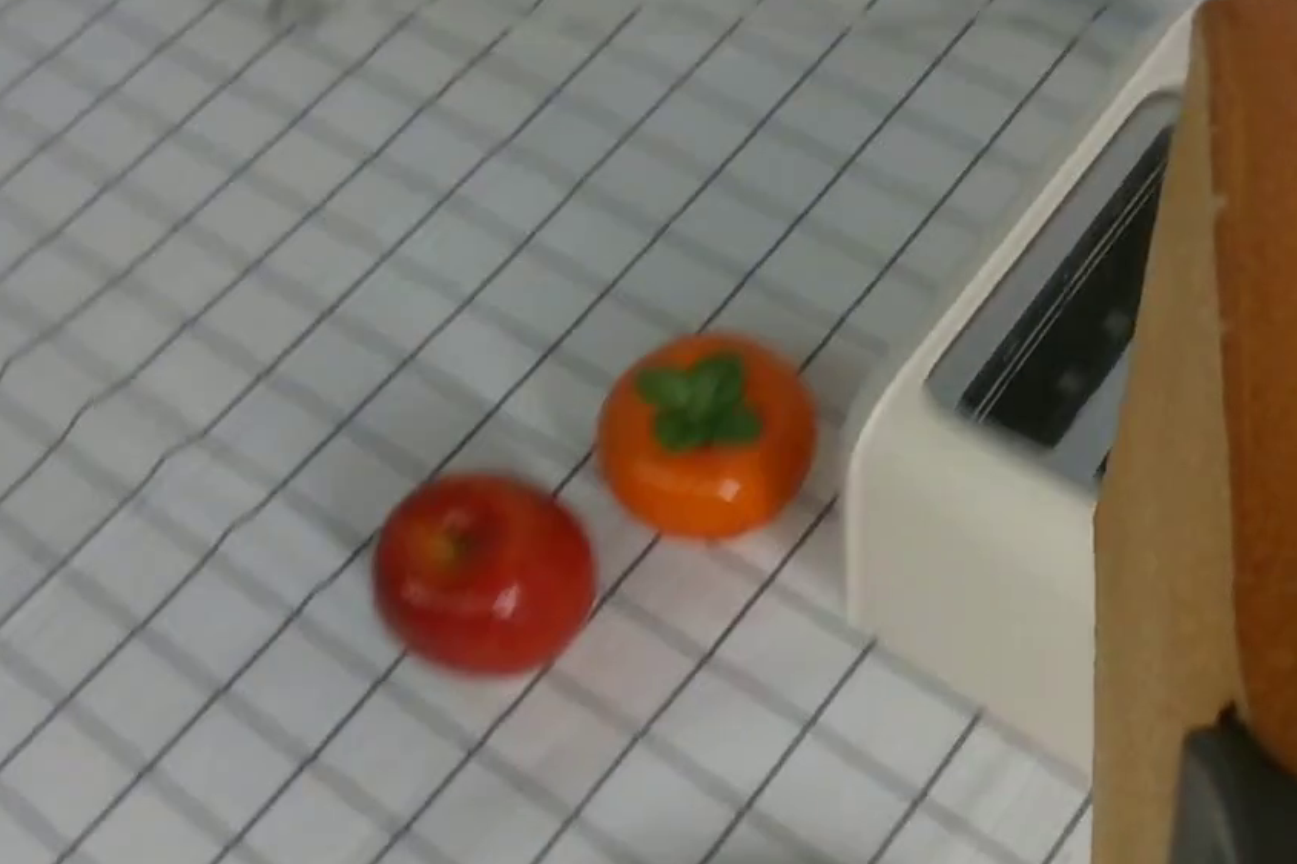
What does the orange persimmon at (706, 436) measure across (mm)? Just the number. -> 84
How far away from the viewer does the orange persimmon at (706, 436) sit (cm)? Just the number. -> 51.7
